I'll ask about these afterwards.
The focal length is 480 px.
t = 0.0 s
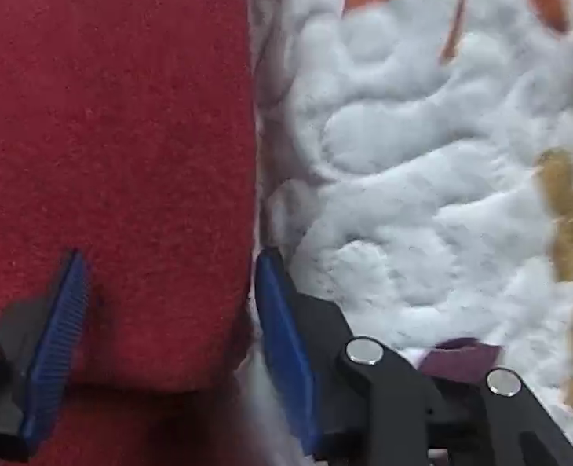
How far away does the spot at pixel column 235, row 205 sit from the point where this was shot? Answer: 12.1 centimeters
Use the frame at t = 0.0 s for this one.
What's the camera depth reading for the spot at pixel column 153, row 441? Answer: 12.2 centimeters
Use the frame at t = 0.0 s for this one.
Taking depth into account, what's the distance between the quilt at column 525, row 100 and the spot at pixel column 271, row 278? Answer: 8.8 centimeters
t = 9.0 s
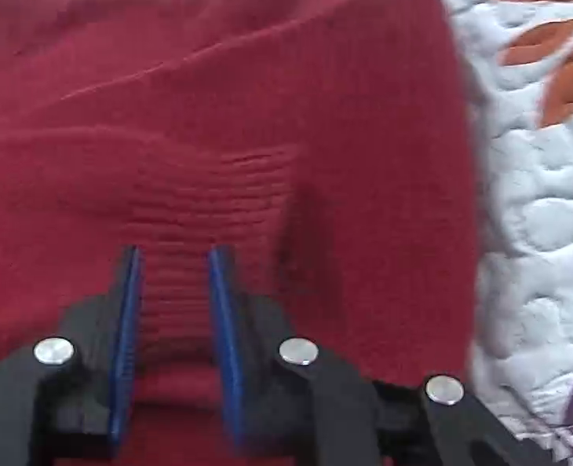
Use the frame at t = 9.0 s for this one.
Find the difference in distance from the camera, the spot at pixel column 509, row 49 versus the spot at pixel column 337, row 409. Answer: 10.8 centimeters
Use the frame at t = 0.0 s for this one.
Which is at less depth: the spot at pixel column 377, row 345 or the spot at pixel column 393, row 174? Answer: the spot at pixel column 377, row 345
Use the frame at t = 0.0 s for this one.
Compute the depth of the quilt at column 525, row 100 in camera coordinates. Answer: 12.5 centimeters
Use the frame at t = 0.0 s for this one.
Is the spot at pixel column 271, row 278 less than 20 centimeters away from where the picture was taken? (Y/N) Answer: Y
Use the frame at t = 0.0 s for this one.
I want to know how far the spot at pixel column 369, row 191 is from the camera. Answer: 12.5 centimeters
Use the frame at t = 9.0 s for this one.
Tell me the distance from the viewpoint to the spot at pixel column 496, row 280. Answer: 17.6 centimeters
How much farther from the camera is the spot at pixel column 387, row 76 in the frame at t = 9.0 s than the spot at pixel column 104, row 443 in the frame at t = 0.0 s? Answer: 5.8 centimeters
